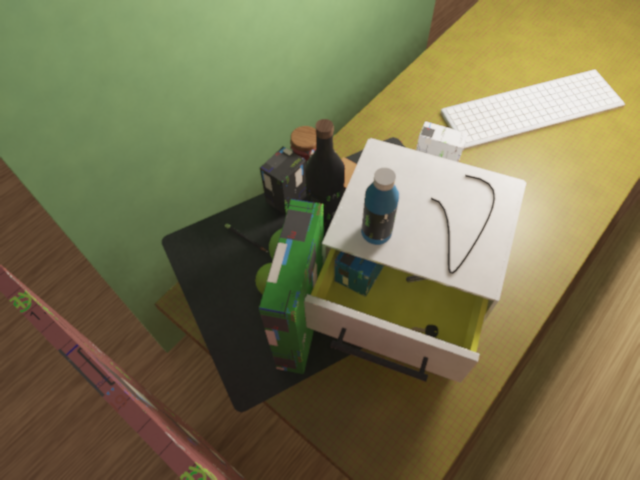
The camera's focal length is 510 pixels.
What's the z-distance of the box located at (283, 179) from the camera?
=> 103 cm
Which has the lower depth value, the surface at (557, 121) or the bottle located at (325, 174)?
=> the bottle located at (325, 174)
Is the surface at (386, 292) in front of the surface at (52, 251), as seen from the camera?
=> yes
